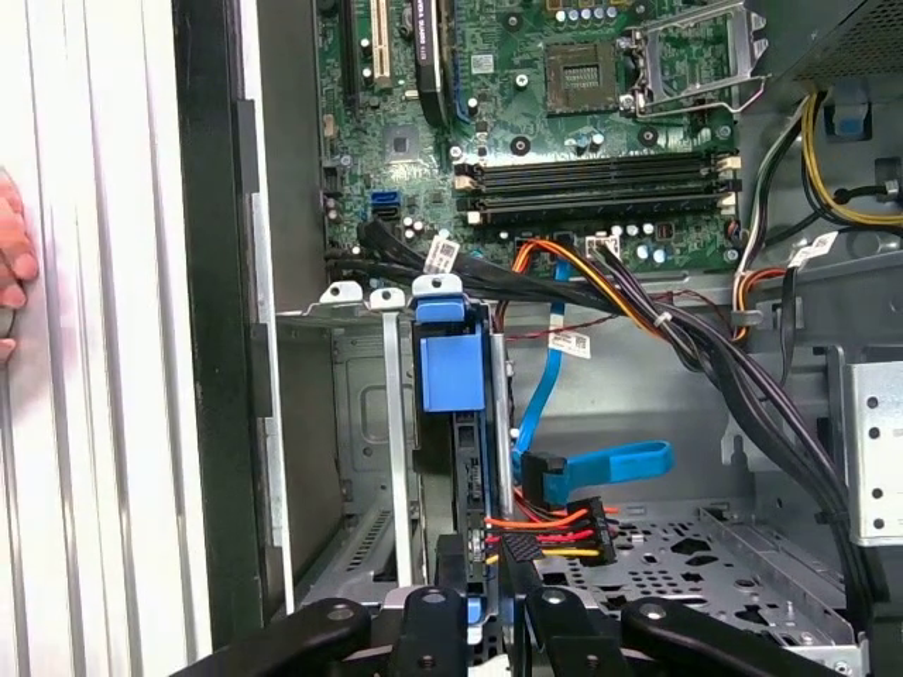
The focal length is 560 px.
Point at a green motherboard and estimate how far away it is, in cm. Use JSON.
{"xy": [534, 76], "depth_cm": 33.3}
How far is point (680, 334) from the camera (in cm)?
27.2
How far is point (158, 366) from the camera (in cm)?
36.8
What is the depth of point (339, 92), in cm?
34.0
